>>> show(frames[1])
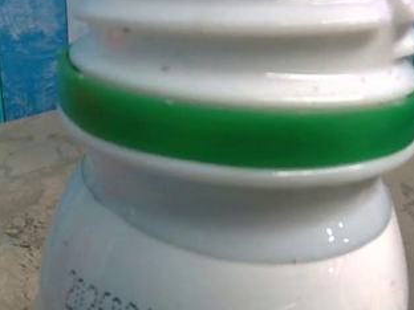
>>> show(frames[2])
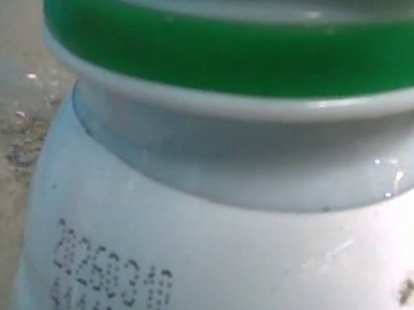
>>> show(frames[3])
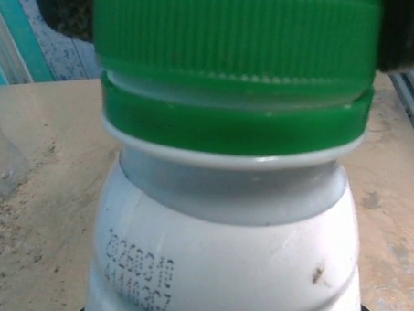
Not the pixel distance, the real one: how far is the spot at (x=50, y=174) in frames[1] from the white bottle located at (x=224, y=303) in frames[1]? Approximately 438 mm.
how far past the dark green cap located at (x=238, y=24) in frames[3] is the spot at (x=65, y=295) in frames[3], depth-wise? My estimate is 226 mm.
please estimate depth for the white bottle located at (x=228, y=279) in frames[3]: The camera is 44 mm from the white bottle located at (x=228, y=279) in frames[3].
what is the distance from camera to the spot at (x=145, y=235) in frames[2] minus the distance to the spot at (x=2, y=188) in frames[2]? -305 mm, approximately.
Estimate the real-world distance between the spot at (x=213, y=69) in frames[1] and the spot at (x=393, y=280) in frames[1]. Best guess: 33 mm.
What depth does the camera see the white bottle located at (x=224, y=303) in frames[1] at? Roughly 49 mm from the viewpoint.
